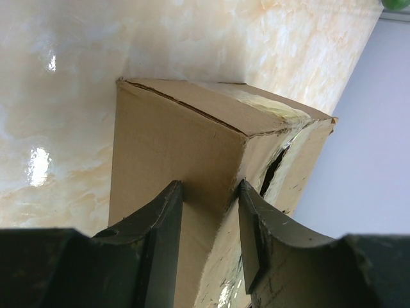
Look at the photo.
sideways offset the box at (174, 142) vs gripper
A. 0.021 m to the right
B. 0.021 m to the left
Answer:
B
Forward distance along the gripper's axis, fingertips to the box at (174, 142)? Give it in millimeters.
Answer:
16 mm.
